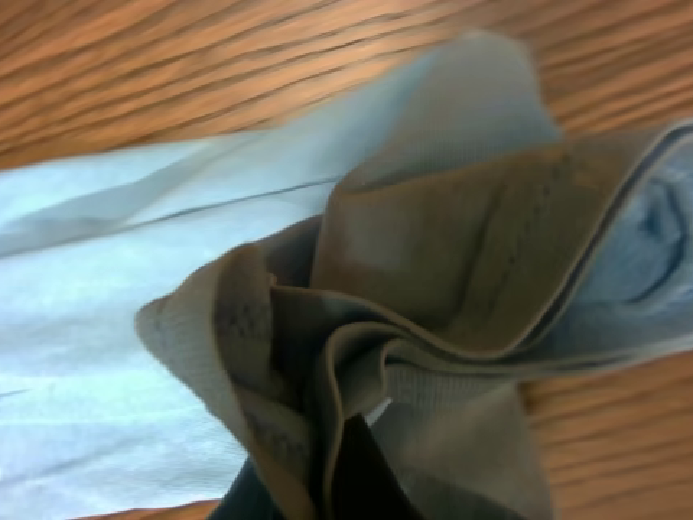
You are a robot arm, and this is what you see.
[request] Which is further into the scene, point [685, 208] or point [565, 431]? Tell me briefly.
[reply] Point [565, 431] sits farther back.
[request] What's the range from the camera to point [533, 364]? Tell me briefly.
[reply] Roughly 16 centimetres.
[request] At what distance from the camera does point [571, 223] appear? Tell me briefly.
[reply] 15 centimetres, roughly.
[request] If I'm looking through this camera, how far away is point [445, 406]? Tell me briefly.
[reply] I'd estimate 16 centimetres.
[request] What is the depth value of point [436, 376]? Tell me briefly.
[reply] 15 centimetres.
